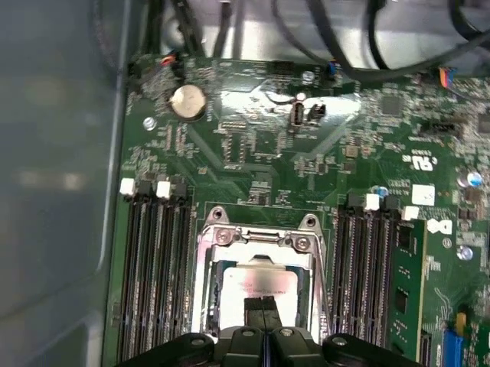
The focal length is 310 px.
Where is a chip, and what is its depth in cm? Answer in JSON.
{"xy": [390, 102], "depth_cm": 18.3}
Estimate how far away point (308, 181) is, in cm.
18.3
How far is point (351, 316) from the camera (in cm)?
17.6
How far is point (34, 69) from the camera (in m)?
0.114
